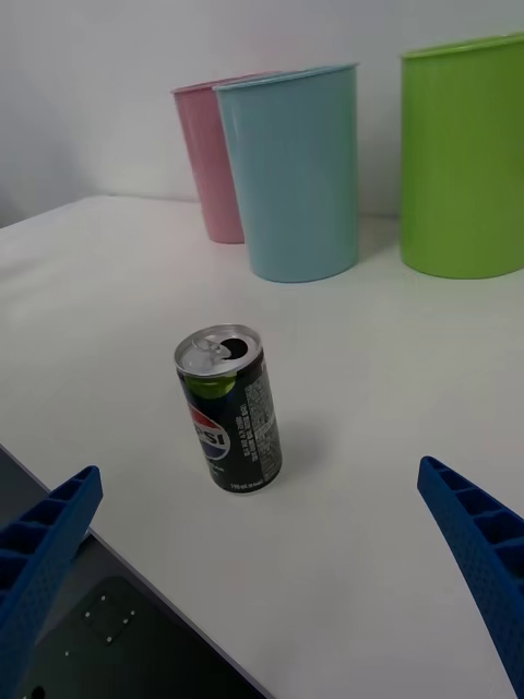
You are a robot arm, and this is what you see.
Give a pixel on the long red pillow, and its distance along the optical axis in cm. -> not visible
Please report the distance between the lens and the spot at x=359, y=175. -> 67.7 centimetres
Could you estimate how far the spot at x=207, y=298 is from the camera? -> 53.8 centimetres
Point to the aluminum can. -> x=228, y=409
